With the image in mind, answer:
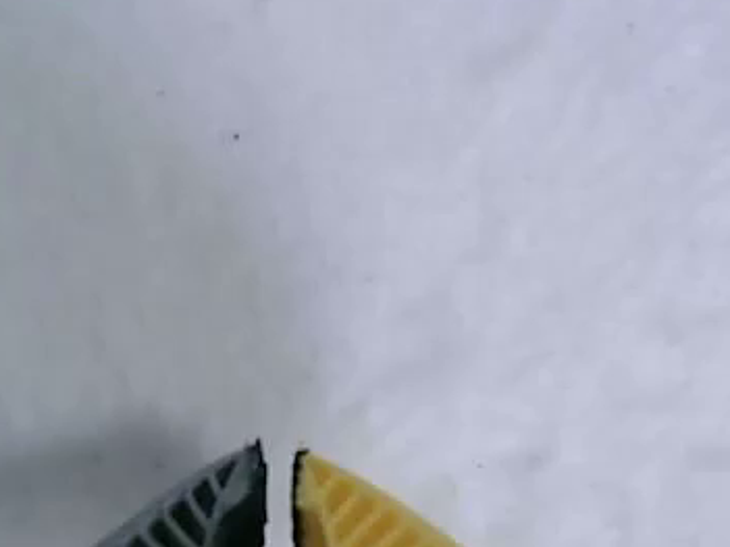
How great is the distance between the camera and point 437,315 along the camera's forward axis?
0.149m

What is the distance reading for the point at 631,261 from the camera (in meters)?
0.158

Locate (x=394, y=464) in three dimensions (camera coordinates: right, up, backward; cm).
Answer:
(0.4, -2.9, -14.2)

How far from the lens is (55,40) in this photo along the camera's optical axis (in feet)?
0.474

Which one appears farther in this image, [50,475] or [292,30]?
[292,30]

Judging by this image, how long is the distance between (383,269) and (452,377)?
0.020 m

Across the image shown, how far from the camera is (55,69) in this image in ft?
0.471

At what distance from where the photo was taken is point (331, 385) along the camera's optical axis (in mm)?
143

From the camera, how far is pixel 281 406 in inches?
5.53

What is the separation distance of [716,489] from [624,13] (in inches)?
3.23

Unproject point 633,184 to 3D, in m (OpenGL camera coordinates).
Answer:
(0.045, 0.015, -0.161)

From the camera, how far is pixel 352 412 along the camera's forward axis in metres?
0.143

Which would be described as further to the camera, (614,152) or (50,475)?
(614,152)

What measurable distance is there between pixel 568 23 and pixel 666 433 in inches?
2.78

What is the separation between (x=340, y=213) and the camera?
14.9 cm

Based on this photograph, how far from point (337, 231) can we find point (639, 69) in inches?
2.40

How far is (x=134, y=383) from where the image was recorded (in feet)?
0.448

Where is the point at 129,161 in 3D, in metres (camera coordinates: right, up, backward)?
(-0.036, 0.017, -0.143)

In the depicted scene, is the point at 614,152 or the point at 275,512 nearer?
the point at 275,512

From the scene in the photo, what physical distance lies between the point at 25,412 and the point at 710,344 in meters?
0.109

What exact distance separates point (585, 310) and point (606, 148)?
2.8cm
